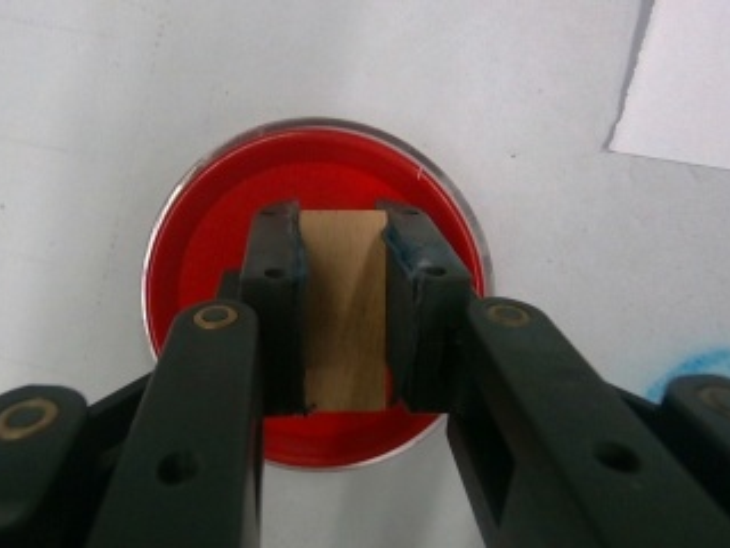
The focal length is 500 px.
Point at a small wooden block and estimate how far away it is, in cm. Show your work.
Position in the image: (343, 309)
Edge pixels: (343, 210), (348, 410)
Span in pixels = sqrt((348 - 343)^2 + (410 - 210)^2) = 200 px
Actual span: about 3.9 cm
Distance from the camera = focal length * actual span / span in pixels = 500 * 3.9 / 200 = 9.8 cm
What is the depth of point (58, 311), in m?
0.135
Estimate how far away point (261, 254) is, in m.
0.079
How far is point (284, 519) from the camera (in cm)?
13.3
